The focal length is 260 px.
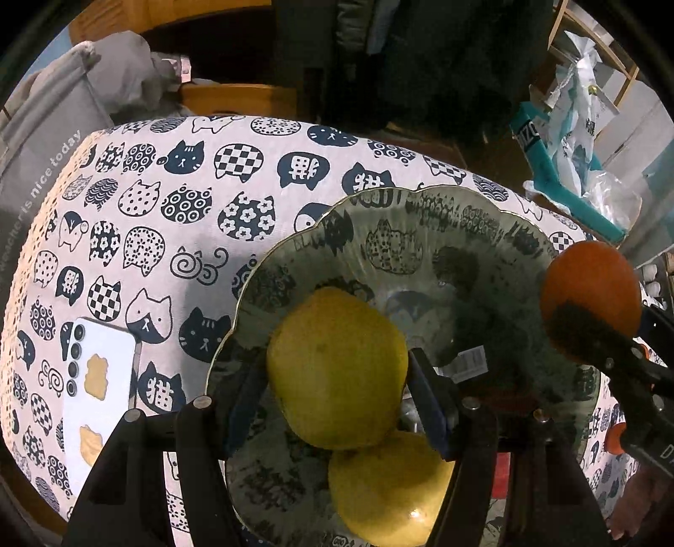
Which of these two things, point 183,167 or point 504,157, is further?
point 504,157

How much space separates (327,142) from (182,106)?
1.999 ft

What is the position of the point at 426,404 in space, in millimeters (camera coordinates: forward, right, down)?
(84, 34, 44)

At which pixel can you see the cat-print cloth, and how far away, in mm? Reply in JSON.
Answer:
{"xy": [177, 219], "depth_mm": 160}

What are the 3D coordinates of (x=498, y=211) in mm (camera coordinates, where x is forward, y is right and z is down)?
(144, 109, -49)

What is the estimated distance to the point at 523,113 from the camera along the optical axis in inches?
12.20

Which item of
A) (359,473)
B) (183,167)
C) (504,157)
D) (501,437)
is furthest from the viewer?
(504,157)

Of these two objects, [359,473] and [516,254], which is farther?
[516,254]

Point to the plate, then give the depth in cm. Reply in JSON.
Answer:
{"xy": [421, 219], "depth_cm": 17.5}

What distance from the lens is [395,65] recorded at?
258mm

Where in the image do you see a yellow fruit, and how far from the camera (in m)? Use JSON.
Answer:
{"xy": [388, 492], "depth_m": 0.079}

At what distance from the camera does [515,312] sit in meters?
0.165

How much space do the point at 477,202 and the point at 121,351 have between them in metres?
0.262

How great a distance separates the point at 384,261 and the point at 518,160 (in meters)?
0.405

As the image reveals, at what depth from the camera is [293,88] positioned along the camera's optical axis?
43.7cm

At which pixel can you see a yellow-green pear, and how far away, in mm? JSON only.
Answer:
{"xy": [337, 370], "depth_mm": 89}

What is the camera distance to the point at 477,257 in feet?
0.580

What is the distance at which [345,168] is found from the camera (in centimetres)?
17.5

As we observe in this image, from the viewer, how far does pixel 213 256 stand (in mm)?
161

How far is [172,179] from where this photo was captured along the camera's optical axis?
16.6cm

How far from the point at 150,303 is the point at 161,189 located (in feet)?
0.298
